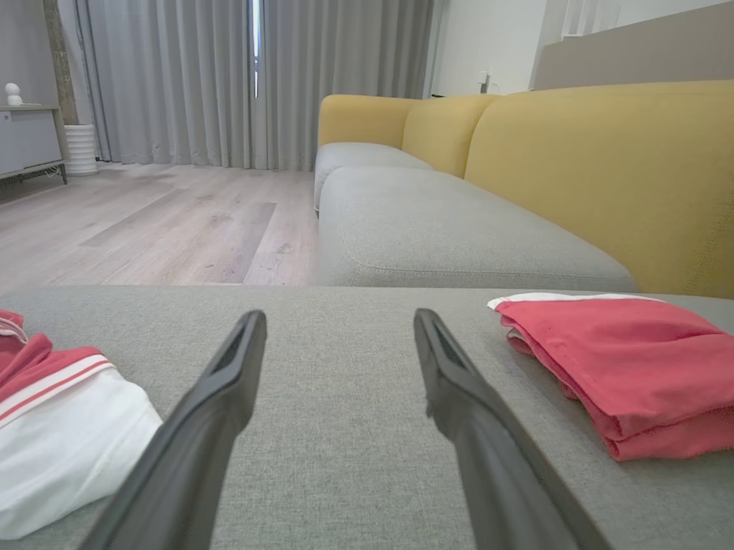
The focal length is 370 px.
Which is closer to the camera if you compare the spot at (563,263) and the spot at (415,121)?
spot at (563,263)
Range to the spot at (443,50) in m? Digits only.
2.99
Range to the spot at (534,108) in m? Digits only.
1.20
